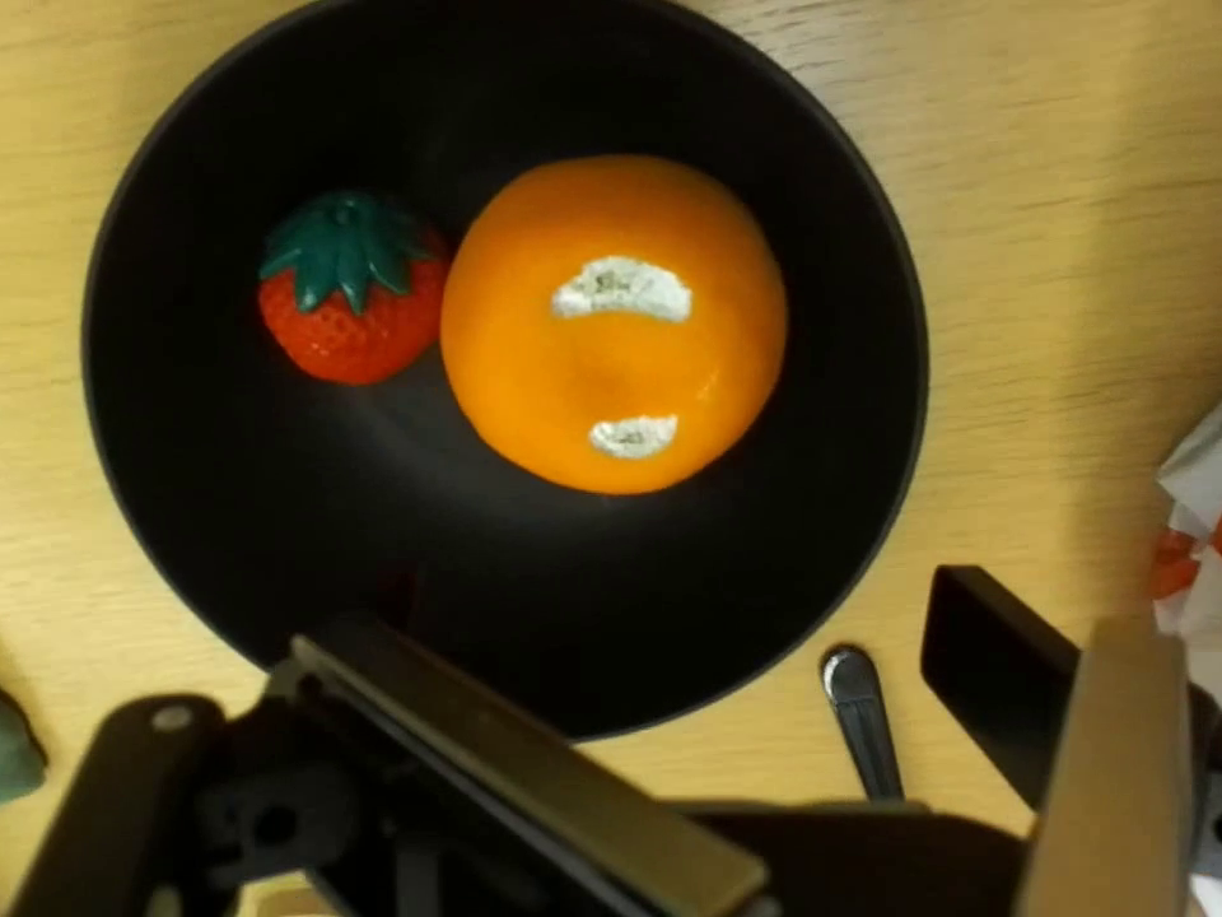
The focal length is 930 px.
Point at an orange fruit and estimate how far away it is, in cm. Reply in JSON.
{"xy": [615, 301], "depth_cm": 18.0}
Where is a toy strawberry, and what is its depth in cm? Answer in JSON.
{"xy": [354, 269], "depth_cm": 20.8}
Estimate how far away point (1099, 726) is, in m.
0.099
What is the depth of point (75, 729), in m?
0.344
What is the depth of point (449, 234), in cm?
23.6
